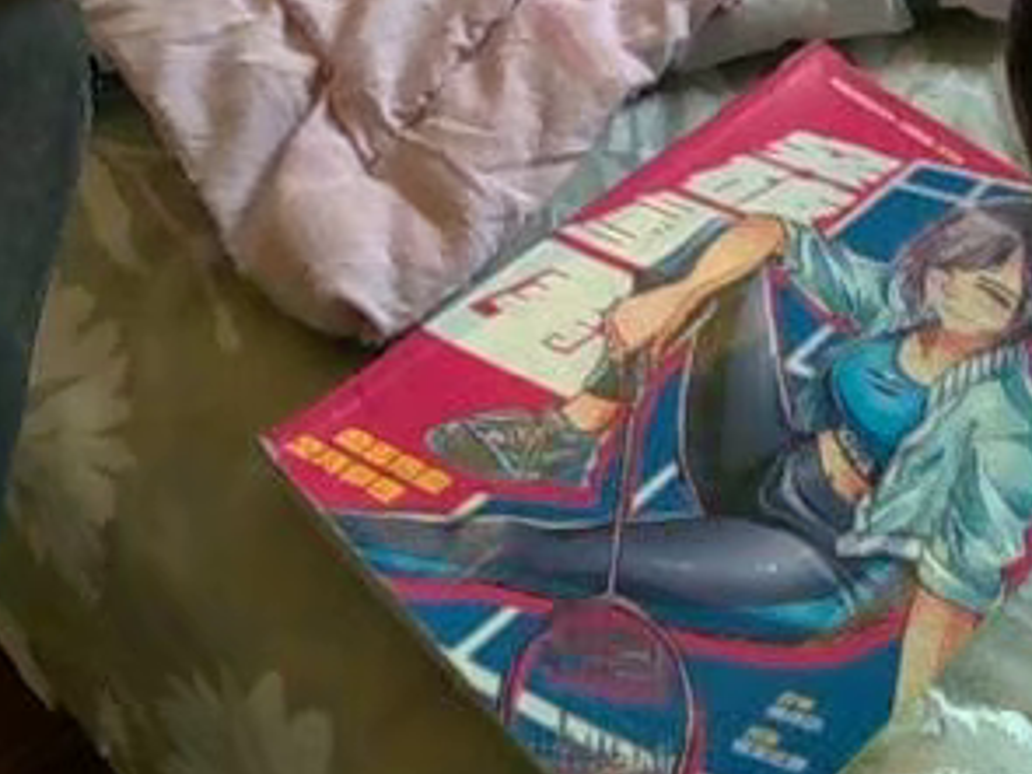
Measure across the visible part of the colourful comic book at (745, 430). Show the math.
Physical size ~ 12.6 cm
Opposite edges: (566, 222), (943, 660)
Size in pixels = sqrt((943 - 566)**2 + (660 - 222)**2) = 578 px
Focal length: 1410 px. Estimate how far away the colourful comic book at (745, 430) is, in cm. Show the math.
Depth = focal length * physical size / size in pixels = 1410 * 12.6 / 578 = 30.7 cm
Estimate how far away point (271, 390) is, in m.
0.319
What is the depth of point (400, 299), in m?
0.310
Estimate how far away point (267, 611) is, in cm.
30.1
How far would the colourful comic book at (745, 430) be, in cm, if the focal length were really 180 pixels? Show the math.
Depth = focal length * physical size / size in pixels = 180 * 12.6 / 578 = 3.9 cm
